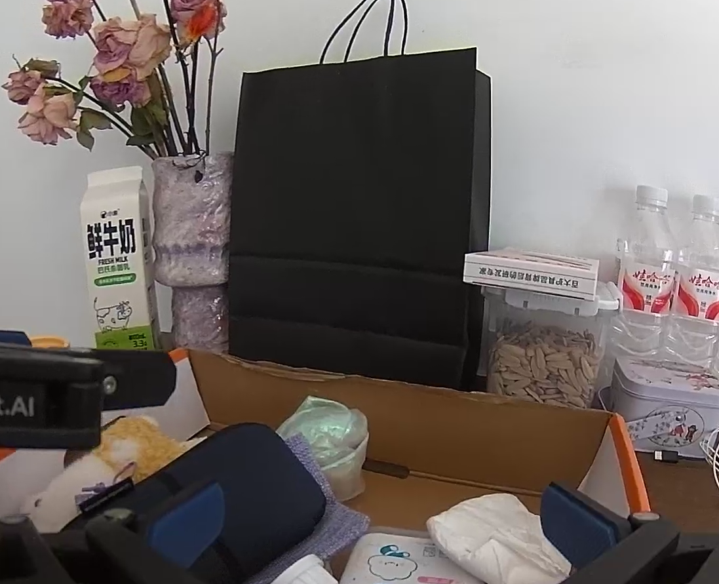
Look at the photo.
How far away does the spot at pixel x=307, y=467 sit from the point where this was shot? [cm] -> Approx. 25.6cm
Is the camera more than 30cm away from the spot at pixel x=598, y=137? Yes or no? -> Yes
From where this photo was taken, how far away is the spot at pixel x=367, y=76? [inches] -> Approx. 16.8in
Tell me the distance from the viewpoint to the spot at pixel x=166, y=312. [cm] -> Approx. 61.5cm
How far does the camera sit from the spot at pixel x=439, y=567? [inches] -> Approx. 7.1in
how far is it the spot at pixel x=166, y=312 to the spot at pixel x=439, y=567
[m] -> Approx. 0.530m
